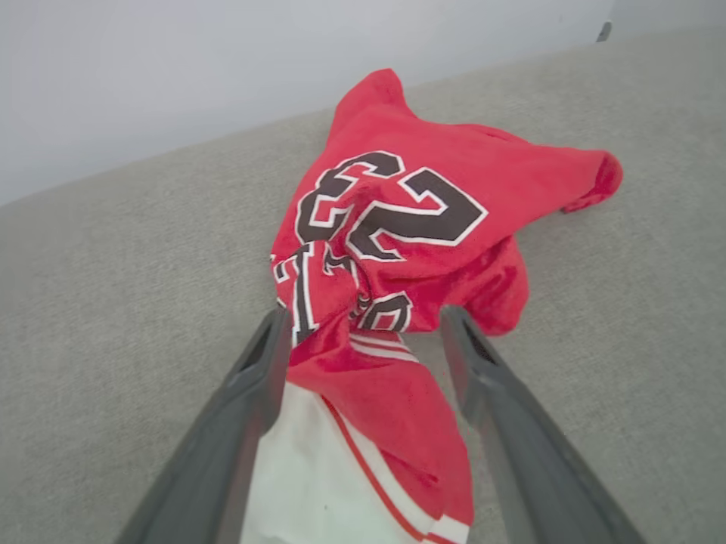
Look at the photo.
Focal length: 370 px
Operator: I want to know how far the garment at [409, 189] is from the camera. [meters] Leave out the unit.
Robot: 0.198
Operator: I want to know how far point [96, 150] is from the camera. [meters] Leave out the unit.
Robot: 0.458
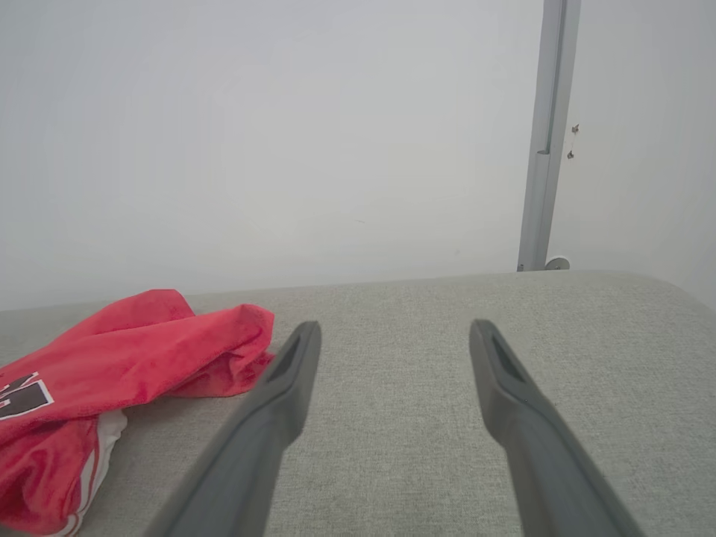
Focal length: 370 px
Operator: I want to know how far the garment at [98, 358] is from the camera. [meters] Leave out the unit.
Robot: 0.275
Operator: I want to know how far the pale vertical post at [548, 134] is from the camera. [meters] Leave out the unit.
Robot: 0.561
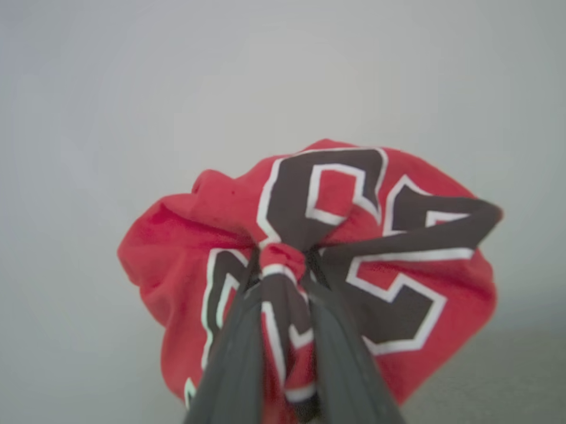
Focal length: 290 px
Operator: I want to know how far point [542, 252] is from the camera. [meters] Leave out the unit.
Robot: 0.468
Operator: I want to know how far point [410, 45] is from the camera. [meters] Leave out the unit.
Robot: 0.347
